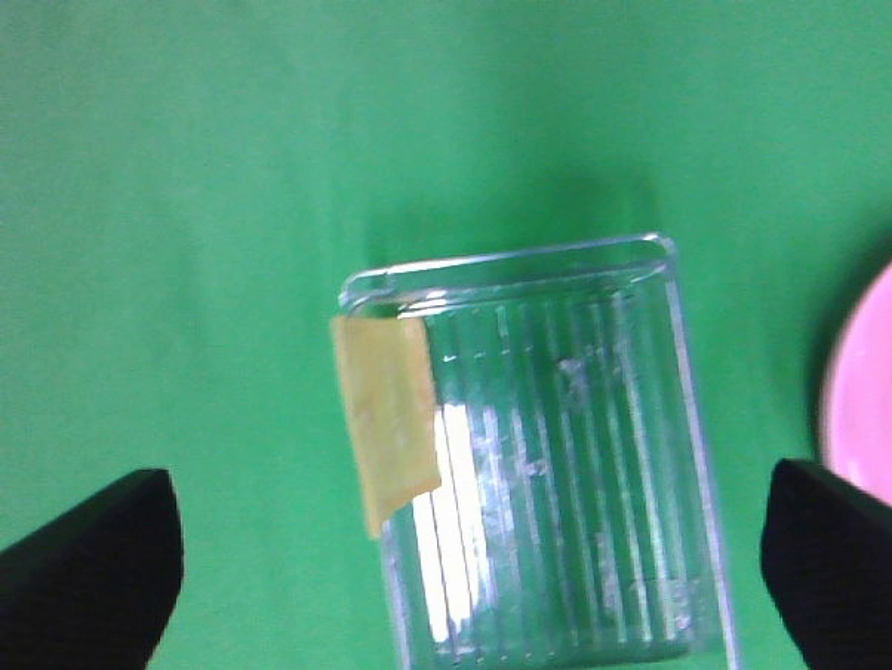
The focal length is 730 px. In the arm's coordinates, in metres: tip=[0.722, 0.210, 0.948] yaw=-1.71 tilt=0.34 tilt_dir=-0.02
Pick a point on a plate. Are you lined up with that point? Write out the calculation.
Plate: at (867, 421)
Spot straight below the gripper: (481, 381)
Error right in the image ≈ 0.172 m
Error up in the image ≈ -0.013 m
Image right, in the arm's axes = (cos(yaw), sin(yaw)) = (cos(-1.71), sin(-1.71)) = (-0.139, -0.990)
Image up, in the arm's axes = (-sin(yaw), cos(yaw)) = (0.990, -0.139)
Move = error right * image right + error up * image up = 0.172 * (-0.139, -0.990) + (-0.013) * (0.990, -0.139) = (-0.037, -0.168) m
Goal = tip + move = (0.722, 0.210) + (-0.037, -0.168) = (0.685, 0.042) m
Distance to move = sqrt((-0.037)^2 + (-0.168)^2) = 0.172 m
Lined up (within 0.02 m)? 0.172 >= 0.02, so no
